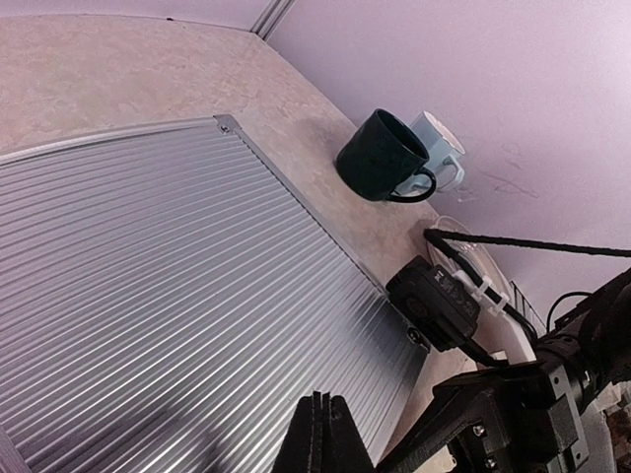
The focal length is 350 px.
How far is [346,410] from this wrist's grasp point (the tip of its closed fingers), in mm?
16

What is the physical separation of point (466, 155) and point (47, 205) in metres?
0.612

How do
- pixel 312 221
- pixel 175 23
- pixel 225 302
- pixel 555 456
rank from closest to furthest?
pixel 555 456 < pixel 225 302 < pixel 312 221 < pixel 175 23

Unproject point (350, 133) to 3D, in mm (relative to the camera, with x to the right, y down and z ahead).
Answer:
(54, -165, 537)

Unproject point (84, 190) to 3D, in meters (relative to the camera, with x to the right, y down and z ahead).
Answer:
(-0.150, -0.030, 0.190)

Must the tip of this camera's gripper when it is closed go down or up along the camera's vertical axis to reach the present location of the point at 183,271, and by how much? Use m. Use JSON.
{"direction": "up", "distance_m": 0.029}

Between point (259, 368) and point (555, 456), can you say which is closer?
point (555, 456)

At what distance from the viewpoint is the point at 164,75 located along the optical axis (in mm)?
323

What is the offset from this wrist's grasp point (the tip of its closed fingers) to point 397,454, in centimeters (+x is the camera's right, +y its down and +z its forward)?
(3.9, 5.7, 5.2)

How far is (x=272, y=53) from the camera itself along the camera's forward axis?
0.573 m

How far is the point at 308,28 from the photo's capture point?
62.6cm

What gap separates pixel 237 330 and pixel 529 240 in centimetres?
58.8

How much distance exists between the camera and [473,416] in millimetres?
144

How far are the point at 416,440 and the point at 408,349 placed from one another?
0.486ft

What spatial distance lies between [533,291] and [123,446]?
2.362ft

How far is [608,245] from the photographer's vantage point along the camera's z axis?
1.641 ft

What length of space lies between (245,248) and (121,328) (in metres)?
0.113

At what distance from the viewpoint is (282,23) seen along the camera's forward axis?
2.122 ft

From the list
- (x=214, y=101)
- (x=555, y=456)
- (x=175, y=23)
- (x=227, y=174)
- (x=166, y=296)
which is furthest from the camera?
(x=175, y=23)

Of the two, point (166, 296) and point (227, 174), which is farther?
point (227, 174)

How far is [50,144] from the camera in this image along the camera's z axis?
18.9cm

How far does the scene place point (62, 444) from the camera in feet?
0.343

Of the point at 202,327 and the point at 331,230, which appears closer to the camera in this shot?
the point at 202,327

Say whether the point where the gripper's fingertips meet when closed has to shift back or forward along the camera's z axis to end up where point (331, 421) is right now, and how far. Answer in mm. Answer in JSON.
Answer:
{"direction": "back", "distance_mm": 19}

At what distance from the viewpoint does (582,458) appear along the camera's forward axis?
112 mm

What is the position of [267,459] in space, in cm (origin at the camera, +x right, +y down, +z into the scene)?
(-2.7, 12.1, 16.2)

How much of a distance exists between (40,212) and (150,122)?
0.138 m
